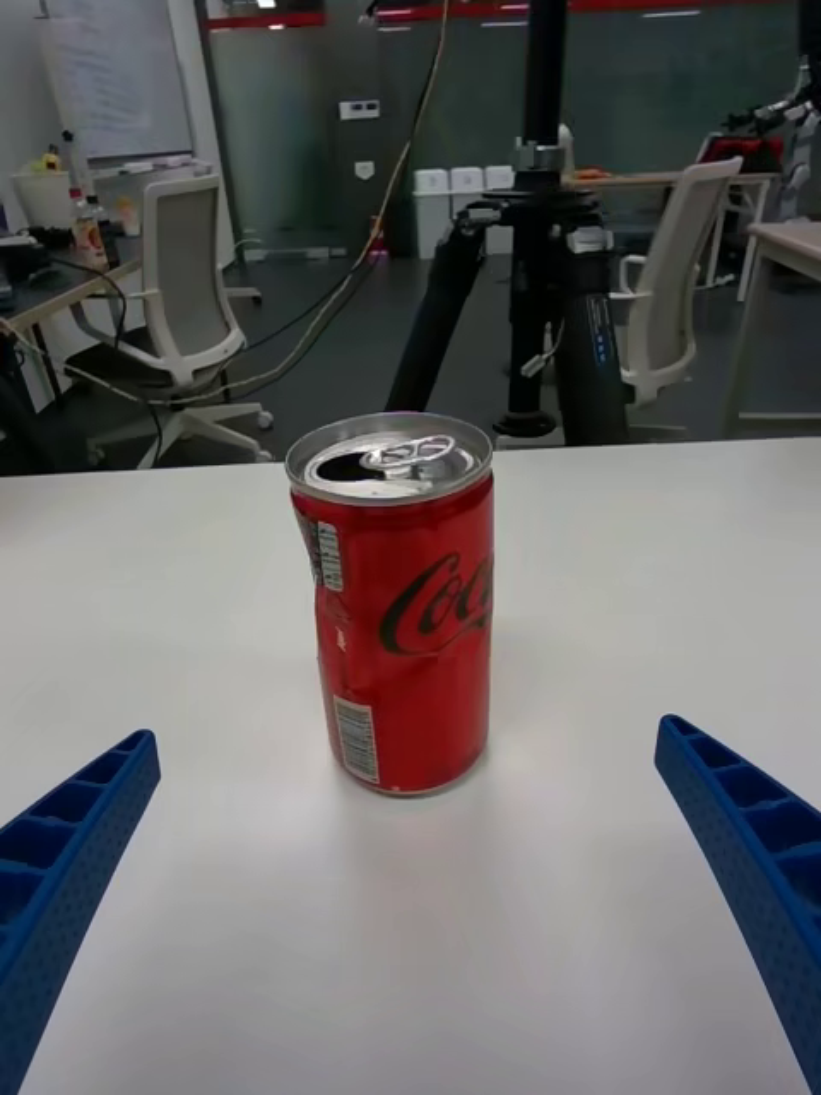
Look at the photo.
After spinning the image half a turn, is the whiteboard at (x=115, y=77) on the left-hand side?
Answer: No
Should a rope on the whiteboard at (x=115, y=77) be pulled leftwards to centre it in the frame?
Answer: No
